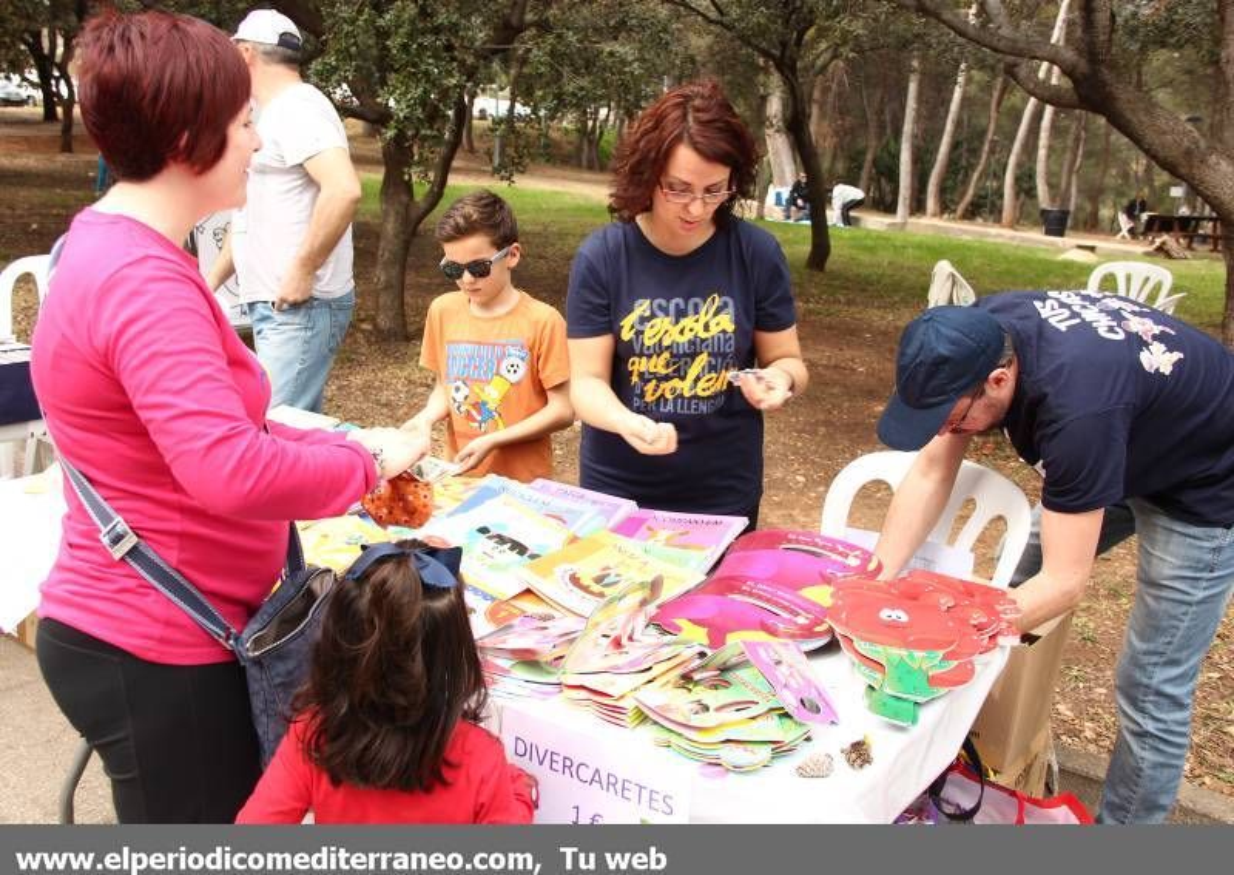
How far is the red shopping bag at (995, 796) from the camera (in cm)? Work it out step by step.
Opposite edges: (962, 750), (1092, 822)
Real size ~ 30.6 cm
Apparent size = sqrt((1092 - 962)**2 + (822 - 750)**2) = 149 px
Focal length ~ 1060 px
Depth = focal length * real size / apparent size = 1060 * 30.6 / 149 = 217.7 cm
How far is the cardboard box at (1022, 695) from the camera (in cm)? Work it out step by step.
Opposite edges: (1062, 617), (1037, 796)
Real size ~ 39.7 cm
Apparent size = sqrt((1062 - 1037)**2 + (796 - 617)**2) = 181 px
Depth = focal length * real size / apparent size = 1060 * 39.7 / 181 = 232.5 cm
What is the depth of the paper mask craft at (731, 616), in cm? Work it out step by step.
Opposite edges: (652, 616), (831, 627)
Real size ~ 32.1 cm
Apparent size = sqrt((831 - 652)**2 + (627 - 616)**2) = 179 px
Depth = focal length * real size / apparent size = 1060 * 32.1 / 179 = 190.1 cm
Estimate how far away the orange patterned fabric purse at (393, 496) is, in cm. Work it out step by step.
Opposite edges: (362, 500), (433, 500)
Real size ~ 14.3 cm
Apparent size = 433 - 362 = 71 px
Depth = focal length * real size / apparent size = 1060 * 14.3 / 71 = 213.5 cm
